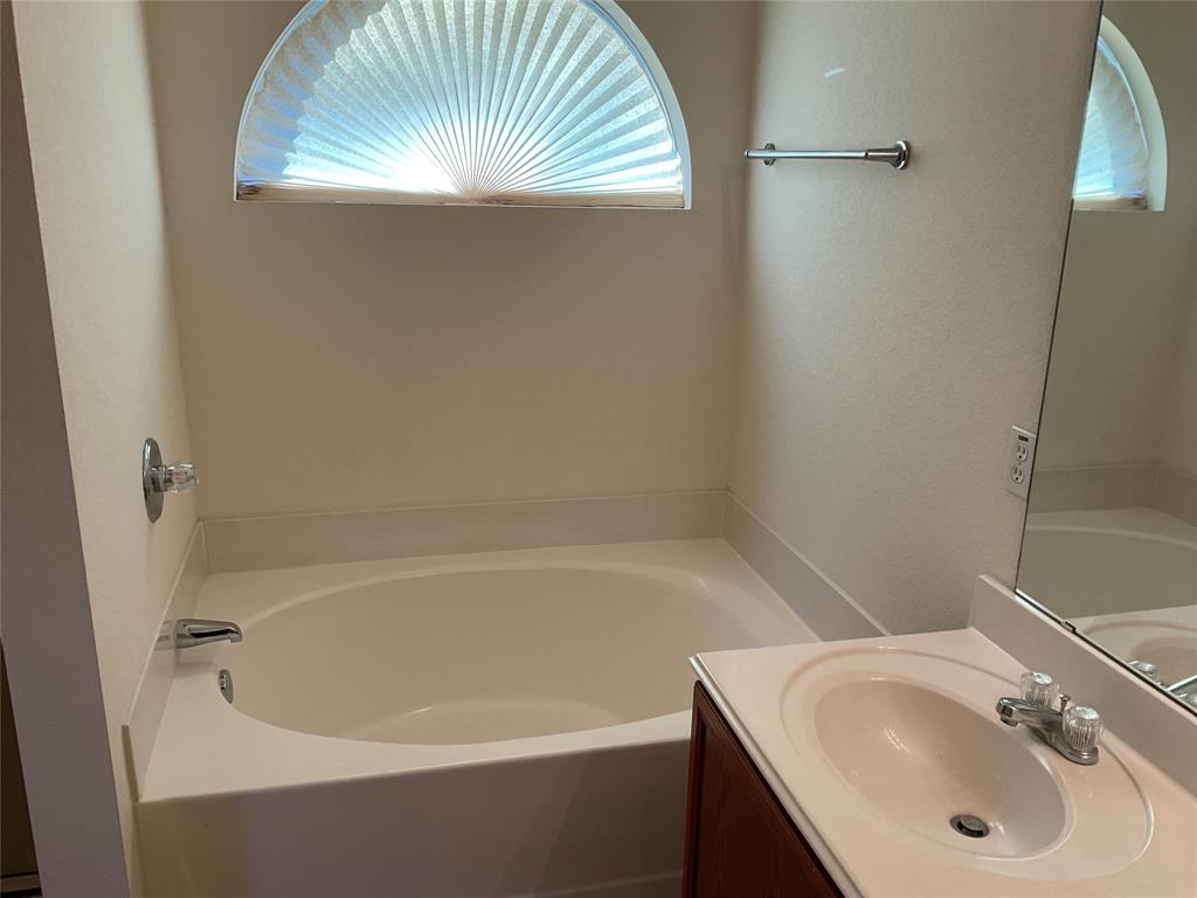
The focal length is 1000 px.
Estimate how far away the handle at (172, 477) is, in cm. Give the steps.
Edges: (152, 479), (196, 476)
Actual size ≈ 9.5 cm
Size in pixels = √((196 - 152)² + (479 - 476)²) = 44 px
Distance = focal length × actual size / size in pixels = 1000 × 9.5 / 44 = 215.9 cm
